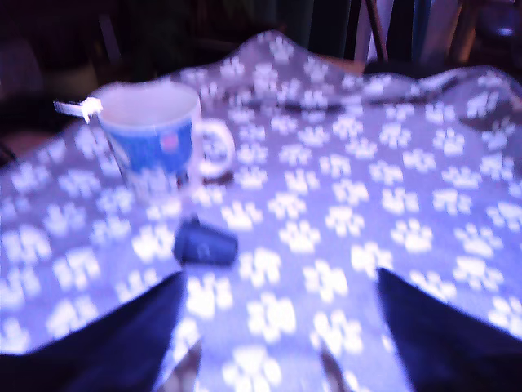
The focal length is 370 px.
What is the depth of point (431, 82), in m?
0.410
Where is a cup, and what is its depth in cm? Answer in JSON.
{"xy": [148, 146], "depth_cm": 28.3}
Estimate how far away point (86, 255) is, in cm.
28.5
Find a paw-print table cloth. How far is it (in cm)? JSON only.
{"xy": [364, 173], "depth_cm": 36.0}
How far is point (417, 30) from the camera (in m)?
1.650
